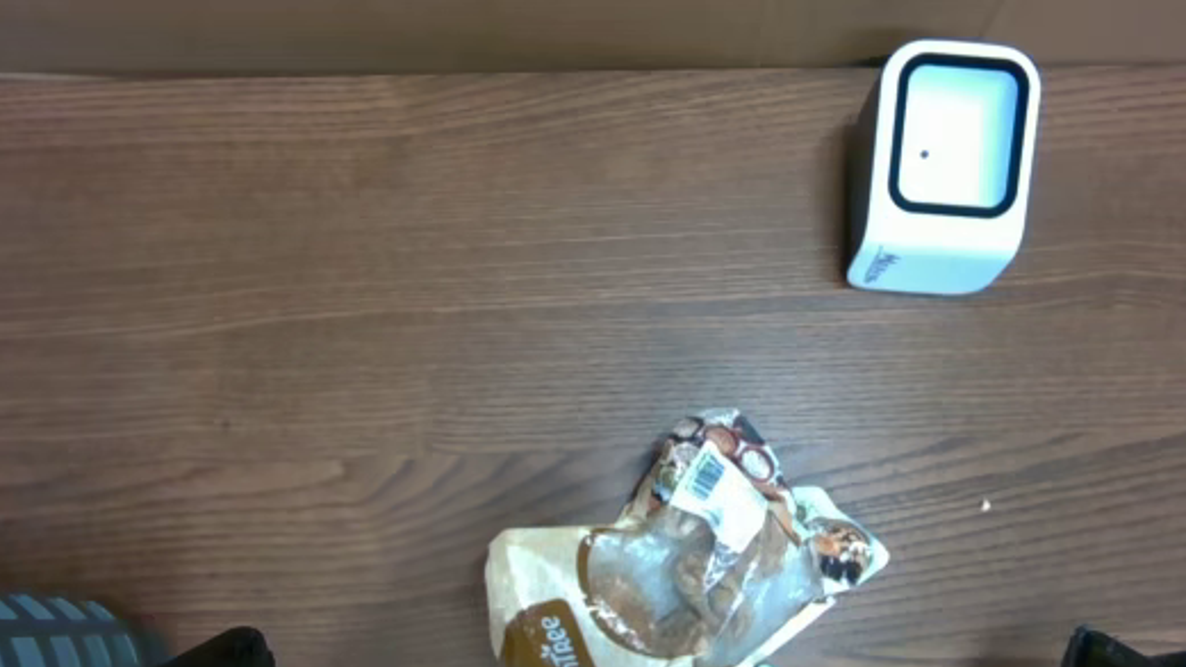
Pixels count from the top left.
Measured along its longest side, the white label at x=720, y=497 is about 4.9 cm.
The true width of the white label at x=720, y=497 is 3.1 cm.
